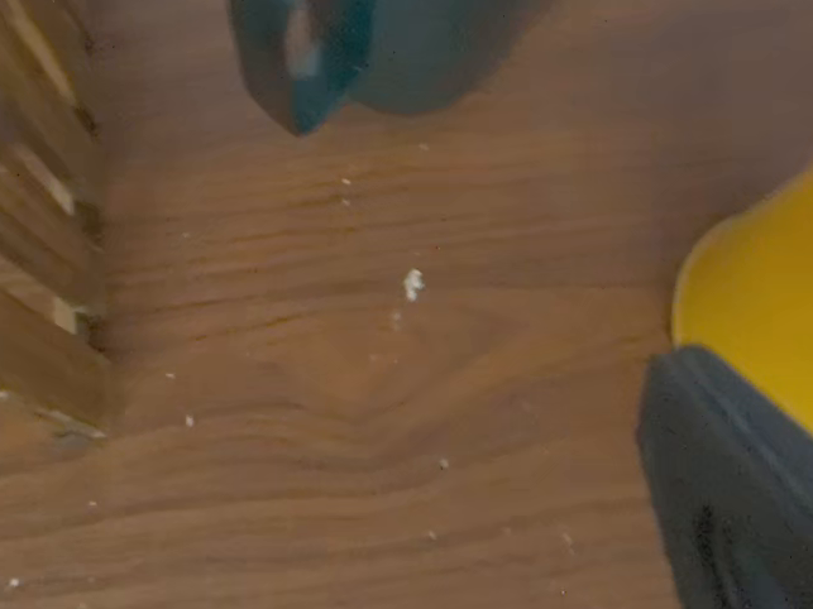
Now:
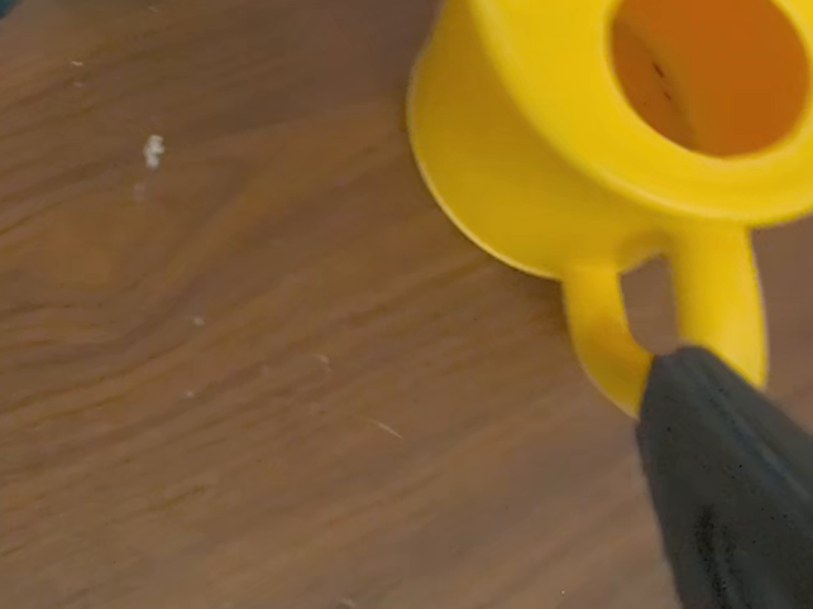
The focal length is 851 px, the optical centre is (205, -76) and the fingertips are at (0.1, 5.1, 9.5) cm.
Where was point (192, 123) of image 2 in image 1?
[453, 267]
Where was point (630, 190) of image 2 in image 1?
out of view
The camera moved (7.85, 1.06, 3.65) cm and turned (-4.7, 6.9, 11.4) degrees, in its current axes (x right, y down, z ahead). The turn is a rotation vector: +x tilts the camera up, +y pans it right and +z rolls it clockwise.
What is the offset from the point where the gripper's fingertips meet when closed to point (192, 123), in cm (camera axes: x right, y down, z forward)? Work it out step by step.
In image 1: (453, 267)
Lens distortion: small
Without the rotation = (453, 267) rotated by (4.7, -6.9, -11.4) degrees = (393, 137)
Shift in x = 393 - 192 = 201 px
Pixels from centre = 393 - 205 = 188 px
Depth = (focal length * move right - pixels from centre * move ahead) / shift = (851 * 7.85 - 188 * 3.65) / 201 = (6680.35 - 686.2) / 201 = 5994.15 / 201 = 29.8 cm
Right of the camera ~ -0.5 cm
Down from the camera ~ 6.5 cm
Offset = (right, down, depth) - fingertips = (-0.5, 6.5, 29.8) - (0.1, 5.1, 9.5) = (-0.6, 1.4, 20.3) cm
Would closing now pinch that exact spot? no
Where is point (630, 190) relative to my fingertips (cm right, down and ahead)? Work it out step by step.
In image 1: out of view, so can't triangulate
Depth ~ 17.3 cm
Right of the camera ~ 8.6 cm
Down from the camera ~ 5.0 cm
Offset = (right, down, depth) - fingertips = (8.6, 5.0, 17.3) - (0.1, 5.1, 9.5) = (8.5, -0.1, 7.8) cm
Would closing now pinch that exact spot? no
